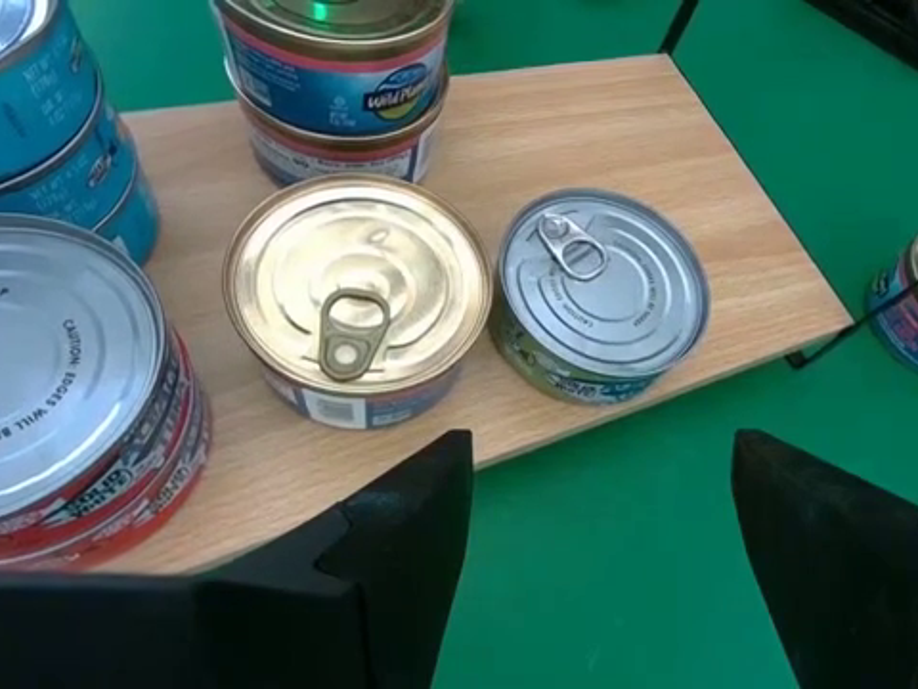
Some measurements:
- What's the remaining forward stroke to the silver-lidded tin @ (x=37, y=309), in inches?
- 2.2 inches
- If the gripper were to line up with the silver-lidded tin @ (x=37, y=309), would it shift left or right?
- Left
